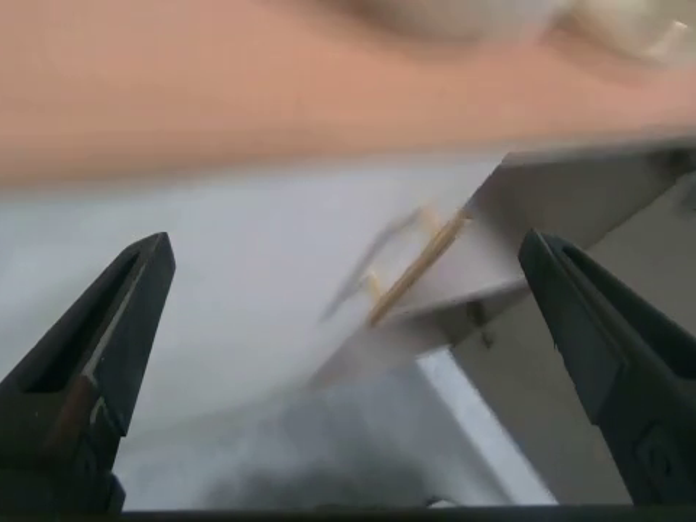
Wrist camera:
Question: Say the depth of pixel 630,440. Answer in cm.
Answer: It's 9.1 centimeters away.

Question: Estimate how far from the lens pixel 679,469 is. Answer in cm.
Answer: Somewhere near 7.9 centimeters.

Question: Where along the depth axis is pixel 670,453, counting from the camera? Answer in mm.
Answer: I'd say 81 millimeters.

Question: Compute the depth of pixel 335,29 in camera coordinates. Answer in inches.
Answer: 9.1 inches, roughly.

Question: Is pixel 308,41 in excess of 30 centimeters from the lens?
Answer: no

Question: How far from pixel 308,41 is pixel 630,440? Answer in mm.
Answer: Somewhere around 196 millimeters.

